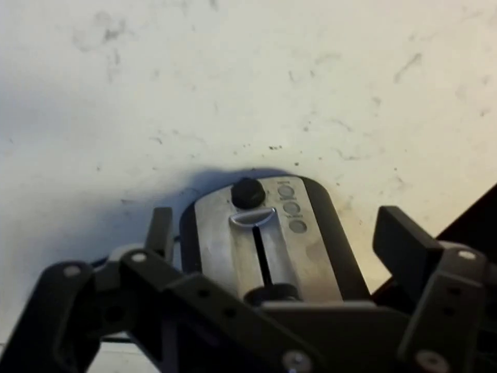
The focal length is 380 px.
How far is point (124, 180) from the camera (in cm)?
35.0
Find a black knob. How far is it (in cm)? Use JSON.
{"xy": [248, 194], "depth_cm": 32.9}
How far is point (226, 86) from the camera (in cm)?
29.5
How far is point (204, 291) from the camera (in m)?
0.094
